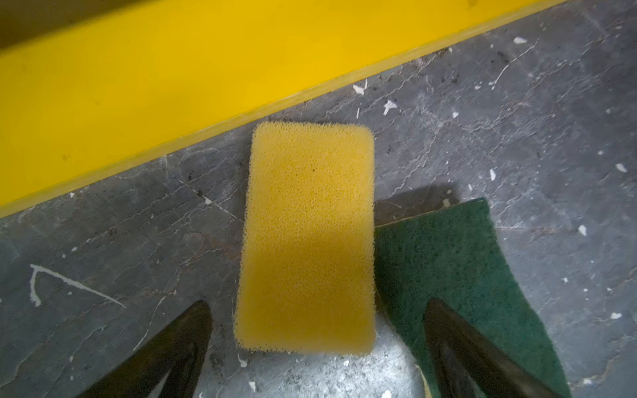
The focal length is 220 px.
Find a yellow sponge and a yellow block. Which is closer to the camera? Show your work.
Yellow sponge: at (306, 282), depth ≈ 11.3 cm
Yellow block: at (116, 89), depth ≈ 15.2 cm
Comparison: 11.3 < 15.2
Closer: yellow sponge
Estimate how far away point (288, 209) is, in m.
0.121
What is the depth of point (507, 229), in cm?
14.2
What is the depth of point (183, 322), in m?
0.079
